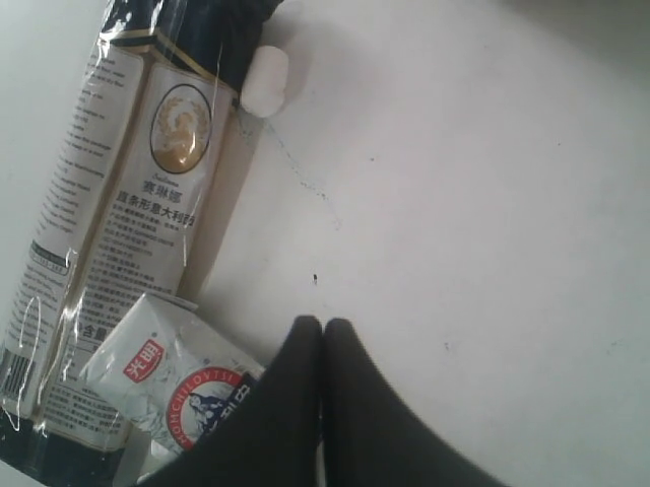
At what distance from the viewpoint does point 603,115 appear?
22.1cm

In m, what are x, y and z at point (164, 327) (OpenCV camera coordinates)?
(-0.067, 0.044, 0.212)

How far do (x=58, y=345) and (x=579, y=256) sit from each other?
0.825 ft

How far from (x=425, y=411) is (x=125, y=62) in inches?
8.72

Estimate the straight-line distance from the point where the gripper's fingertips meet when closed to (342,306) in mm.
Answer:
128

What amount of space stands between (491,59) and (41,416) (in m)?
0.281

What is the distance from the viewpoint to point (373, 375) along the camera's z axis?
91 millimetres

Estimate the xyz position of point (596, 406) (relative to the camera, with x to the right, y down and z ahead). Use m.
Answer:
(0.118, 0.079, 0.218)

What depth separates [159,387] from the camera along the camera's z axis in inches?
8.09

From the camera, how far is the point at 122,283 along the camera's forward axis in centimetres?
25.3

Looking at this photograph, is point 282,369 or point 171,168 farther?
point 171,168

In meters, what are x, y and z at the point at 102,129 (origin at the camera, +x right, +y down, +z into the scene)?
(-0.110, -0.046, 0.250)

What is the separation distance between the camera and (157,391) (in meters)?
0.205

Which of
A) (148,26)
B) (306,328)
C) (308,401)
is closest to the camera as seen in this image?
(308,401)

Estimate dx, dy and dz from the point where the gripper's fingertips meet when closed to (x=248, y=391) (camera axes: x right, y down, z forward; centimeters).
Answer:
(-3.1, 3.8, 8.9)

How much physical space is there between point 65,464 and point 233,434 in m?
0.238

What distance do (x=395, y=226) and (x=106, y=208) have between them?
143 millimetres

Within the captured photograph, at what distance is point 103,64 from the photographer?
0.251m

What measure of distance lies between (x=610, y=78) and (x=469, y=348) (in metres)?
0.135

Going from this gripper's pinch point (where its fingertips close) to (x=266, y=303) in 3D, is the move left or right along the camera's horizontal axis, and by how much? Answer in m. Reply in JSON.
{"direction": "left", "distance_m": 0.029}

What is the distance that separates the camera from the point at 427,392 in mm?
236

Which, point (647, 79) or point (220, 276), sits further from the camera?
point (220, 276)

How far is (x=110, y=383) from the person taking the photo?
0.206m

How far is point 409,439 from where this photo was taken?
7.1 cm

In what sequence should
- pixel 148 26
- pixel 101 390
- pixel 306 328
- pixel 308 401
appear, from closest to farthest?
pixel 308 401
pixel 306 328
pixel 101 390
pixel 148 26

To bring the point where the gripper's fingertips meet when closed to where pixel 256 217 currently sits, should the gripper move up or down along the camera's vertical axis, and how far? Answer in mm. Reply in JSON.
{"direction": "up", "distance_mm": 34}
